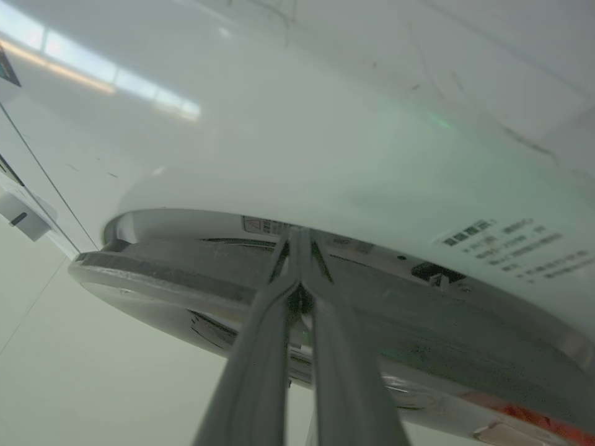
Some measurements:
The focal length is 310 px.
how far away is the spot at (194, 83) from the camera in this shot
It's 8.3 cm away.
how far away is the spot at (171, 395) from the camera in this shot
It's 47.9 cm away.
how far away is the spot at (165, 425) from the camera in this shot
It's 47.7 cm away.
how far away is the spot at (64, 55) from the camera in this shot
It's 9.1 cm away.
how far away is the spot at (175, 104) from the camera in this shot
It's 9.2 cm away.
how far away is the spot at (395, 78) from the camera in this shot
It's 6.7 cm away.
